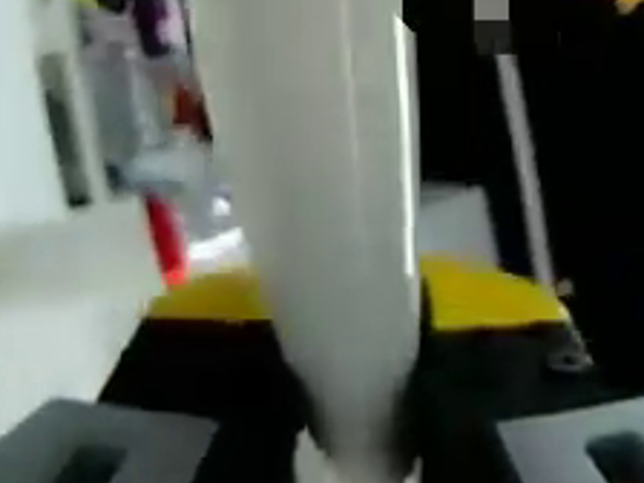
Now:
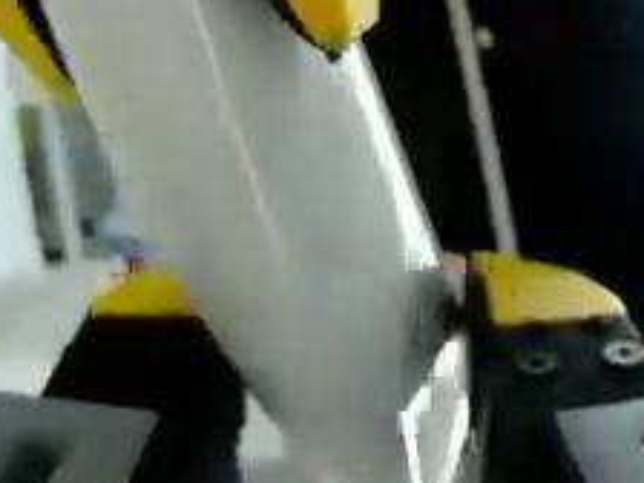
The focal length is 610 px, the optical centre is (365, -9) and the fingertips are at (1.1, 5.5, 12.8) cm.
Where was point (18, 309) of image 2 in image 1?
[38, 251]
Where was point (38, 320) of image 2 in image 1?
[58, 262]
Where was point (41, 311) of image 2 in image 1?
[61, 253]
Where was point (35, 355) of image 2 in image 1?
[55, 301]
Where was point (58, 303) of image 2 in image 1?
[80, 243]
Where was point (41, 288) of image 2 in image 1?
[63, 231]
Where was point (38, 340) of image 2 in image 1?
[58, 283]
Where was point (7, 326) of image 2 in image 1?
[27, 269]
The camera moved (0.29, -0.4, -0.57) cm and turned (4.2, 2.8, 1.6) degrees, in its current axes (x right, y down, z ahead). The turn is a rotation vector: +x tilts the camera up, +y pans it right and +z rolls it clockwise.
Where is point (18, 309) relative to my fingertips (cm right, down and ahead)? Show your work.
Same point in image 1: (38, 251)
Lens distortion: too large to triangulate
Estimated depth ≈ 18.2 cm
Right of the camera ≈ -13.2 cm
Down from the camera ≈ 12.1 cm
From the fingertips = (right, down, depth) - fingertips = (-13.2, 12.1, 18.2) - (1.1, 5.5, 12.8) = (-14.3, 6.6, 5.4) cm
Between the fingers? no
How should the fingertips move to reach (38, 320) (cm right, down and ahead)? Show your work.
Same point in image 1: (58, 262)
Lens distortion: too large to triangulate
Estimated depth ≈ 18.2 cm
Right of the camera ≈ -12.4 cm
Down from the camera ≈ 12.5 cm
From the fingertips = (right, down, depth) - fingertips = (-12.4, 12.5, 18.2) - (1.1, 5.5, 12.8) = (-13.5, 7.0, 5.4) cm
Between the fingers? no
